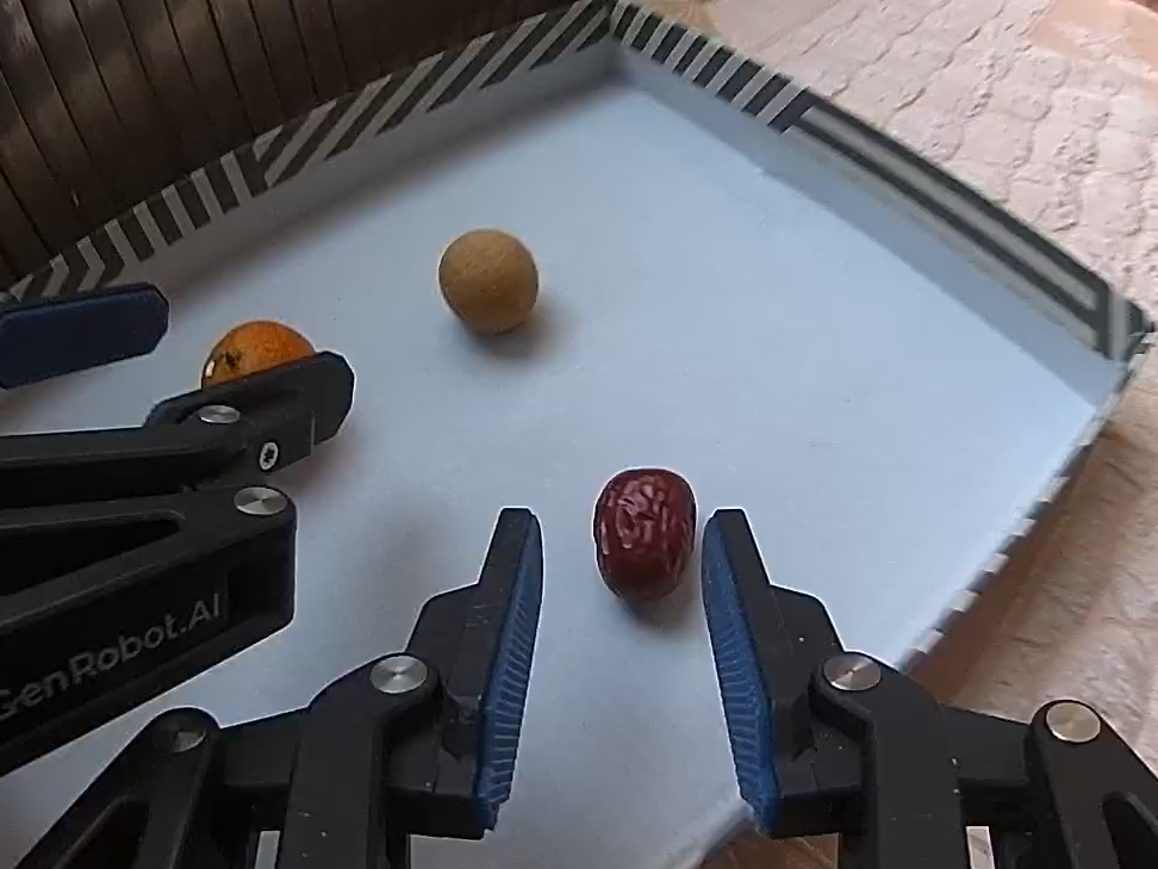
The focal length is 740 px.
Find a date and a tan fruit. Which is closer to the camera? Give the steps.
Date: pixel (646, 534), depth ~ 14.0 cm
Tan fruit: pixel (487, 280), depth ~ 18.5 cm
Depths: 14.0 < 18.5
Closer: date
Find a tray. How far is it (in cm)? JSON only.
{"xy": [985, 218], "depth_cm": 18.0}
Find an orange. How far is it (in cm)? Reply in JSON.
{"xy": [259, 346], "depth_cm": 16.1}
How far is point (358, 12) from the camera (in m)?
0.37
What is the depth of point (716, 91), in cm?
24.2
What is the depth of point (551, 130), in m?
0.26
